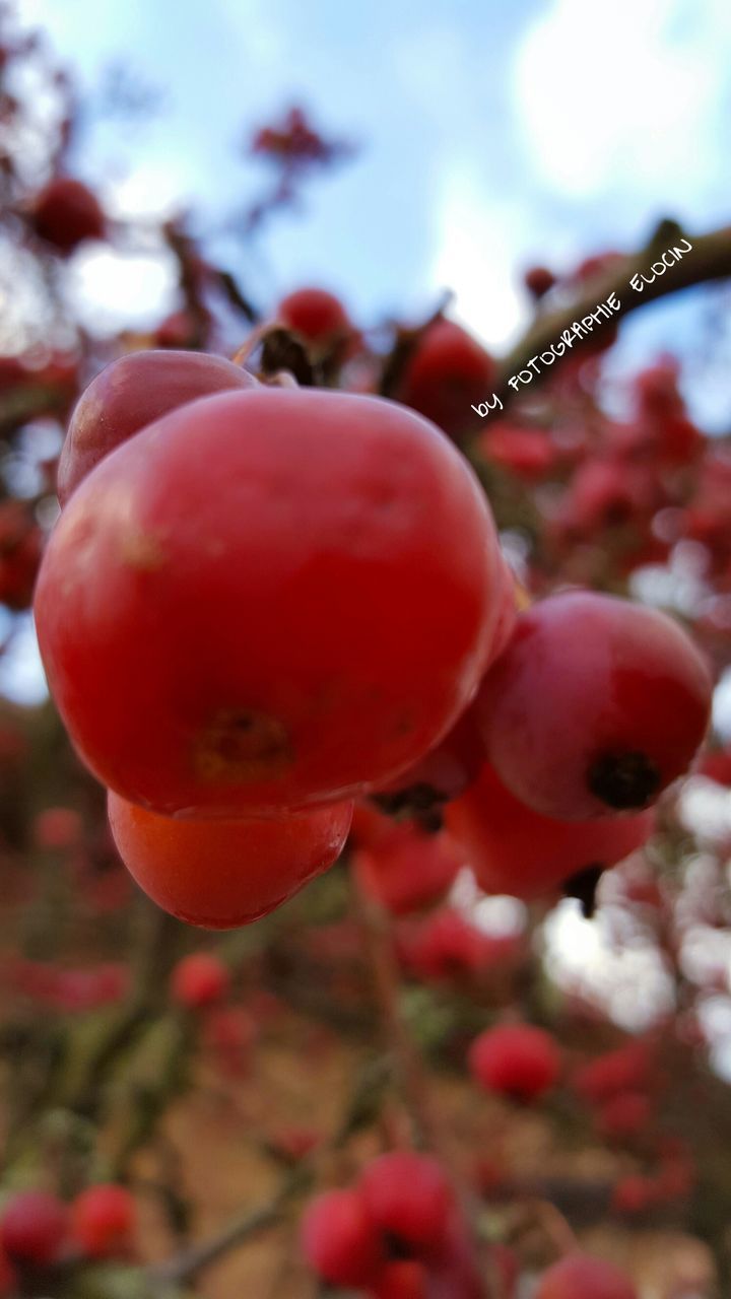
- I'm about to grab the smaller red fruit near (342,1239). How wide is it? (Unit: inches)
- 0.6 in
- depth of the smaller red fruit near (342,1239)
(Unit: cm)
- 18.2 cm
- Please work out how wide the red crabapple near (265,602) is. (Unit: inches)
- 1.0 in
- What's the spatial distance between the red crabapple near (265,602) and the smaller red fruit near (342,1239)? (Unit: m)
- 0.155 m
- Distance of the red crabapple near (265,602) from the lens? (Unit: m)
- 0.059 m
